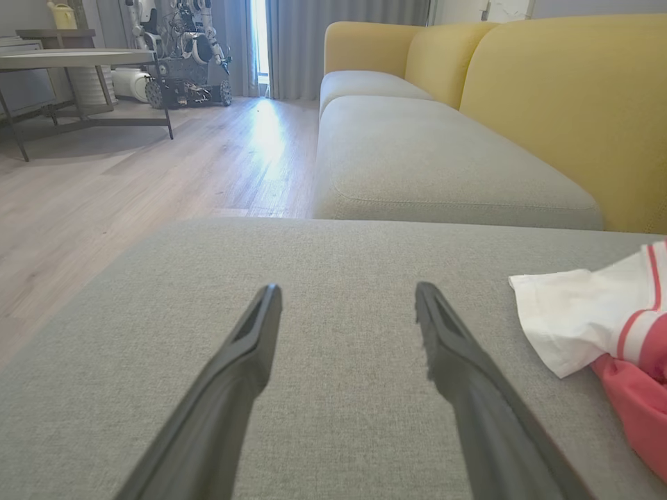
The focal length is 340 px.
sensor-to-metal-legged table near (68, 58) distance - 1554 millimetres
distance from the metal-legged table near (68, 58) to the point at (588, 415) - 2157 millimetres
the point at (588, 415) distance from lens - 203 millimetres
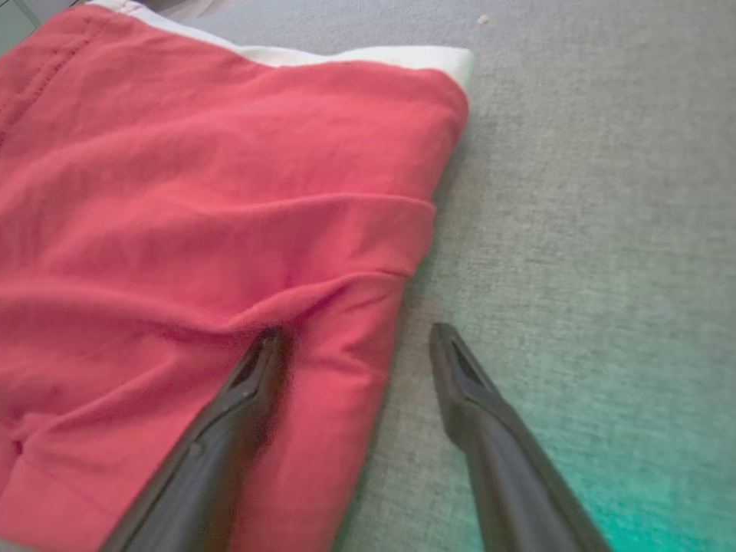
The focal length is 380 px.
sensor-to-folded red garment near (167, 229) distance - 98 millimetres
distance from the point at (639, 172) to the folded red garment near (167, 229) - 128 millimetres
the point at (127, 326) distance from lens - 96 millimetres
